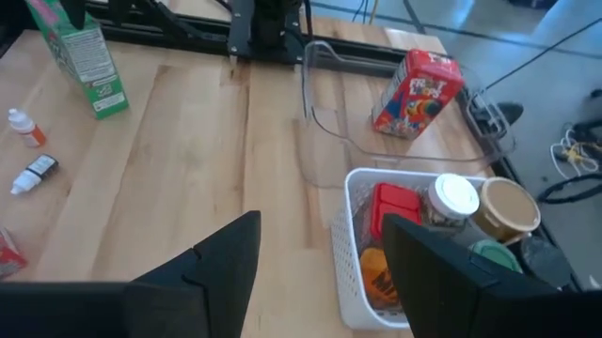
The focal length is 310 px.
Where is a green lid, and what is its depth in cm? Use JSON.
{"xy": [487, 248], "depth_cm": 25.5}
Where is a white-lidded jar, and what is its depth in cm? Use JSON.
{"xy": [452, 195], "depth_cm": 28.2}
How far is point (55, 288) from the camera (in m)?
0.034
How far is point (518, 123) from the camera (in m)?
2.089
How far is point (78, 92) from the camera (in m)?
0.378
